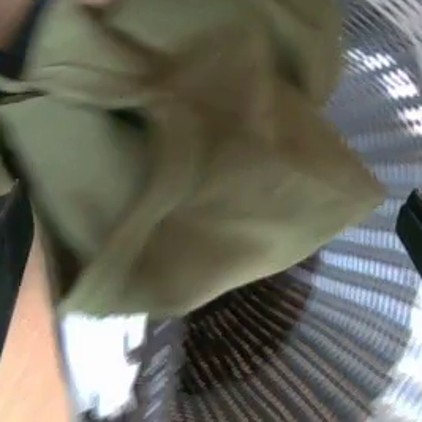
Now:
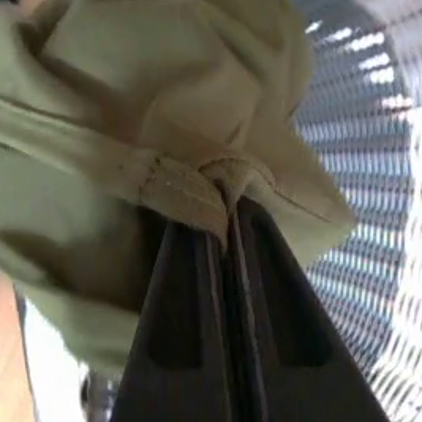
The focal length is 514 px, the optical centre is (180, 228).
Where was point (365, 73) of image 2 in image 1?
[390, 88]
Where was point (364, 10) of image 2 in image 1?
[391, 26]
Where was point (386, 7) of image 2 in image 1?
[412, 24]
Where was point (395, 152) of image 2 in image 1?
[418, 161]
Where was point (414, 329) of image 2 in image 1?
out of view
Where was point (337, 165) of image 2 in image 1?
hidden
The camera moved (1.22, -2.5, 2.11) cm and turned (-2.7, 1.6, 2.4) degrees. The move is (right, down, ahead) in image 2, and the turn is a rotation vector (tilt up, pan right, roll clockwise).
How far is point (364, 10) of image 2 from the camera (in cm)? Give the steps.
In image 1: (391, 26)
Lens distortion: small
Without the rotation = (391, 26) rotated by (2.7, -1.6, -2.4) degrees = (369, -9)
Disparity in y = -9 - 10 = -19 px
Pixels from centre = -9 - 228 = -237 px
Depth = (focal length * move down - pixels from centre * move ahead) / disparity = (514 * (-2.5) - (-237) * 2.11) / (-19) = (-1285 - (-500.07)) / (-19) = -784.93 / (-19) = 41.3 cm
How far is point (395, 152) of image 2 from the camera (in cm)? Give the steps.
In image 1: (418, 161)
Lens distortion: small
Without the rotation = (418, 161) rotated by (2.7, -1.6, -2.4) degrees = (399, 128)
Disparity in y = 128 - 152 = -24 px
Pixels from centre = 128 - 228 = -100 px
Depth = (focal length * move down - pixels from centre * move ahead) / disparity = (514 * (-2.5) - (-100) * 2.11) / (-24) = (-1285 - (-211)) / (-24) = -1074 / (-24) = 44.8 cm
